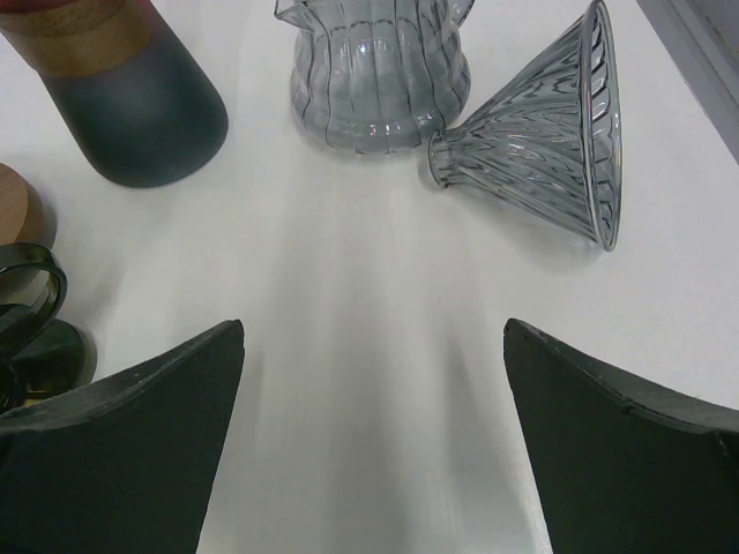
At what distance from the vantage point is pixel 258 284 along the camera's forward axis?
0.235 m

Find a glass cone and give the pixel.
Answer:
(543,139)

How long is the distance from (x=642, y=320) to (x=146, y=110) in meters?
0.272

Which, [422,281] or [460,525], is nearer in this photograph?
[460,525]

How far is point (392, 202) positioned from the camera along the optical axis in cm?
25.3

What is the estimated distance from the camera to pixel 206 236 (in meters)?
0.252

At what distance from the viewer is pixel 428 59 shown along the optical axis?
9.20 inches

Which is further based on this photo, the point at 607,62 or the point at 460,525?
the point at 607,62

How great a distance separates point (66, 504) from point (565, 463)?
0.316 feet

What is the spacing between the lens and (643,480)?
0.072 meters

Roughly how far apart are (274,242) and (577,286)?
6.23 inches

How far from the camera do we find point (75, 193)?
274mm

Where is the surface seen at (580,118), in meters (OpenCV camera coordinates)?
(0.088, -0.069, 0.192)

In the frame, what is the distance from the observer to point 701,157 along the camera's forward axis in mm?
254

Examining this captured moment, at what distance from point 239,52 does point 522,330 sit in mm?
304

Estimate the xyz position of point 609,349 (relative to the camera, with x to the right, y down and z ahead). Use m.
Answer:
(0.107, 0.032, 0.206)

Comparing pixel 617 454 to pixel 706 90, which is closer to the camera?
pixel 617 454

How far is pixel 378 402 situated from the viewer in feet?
0.662
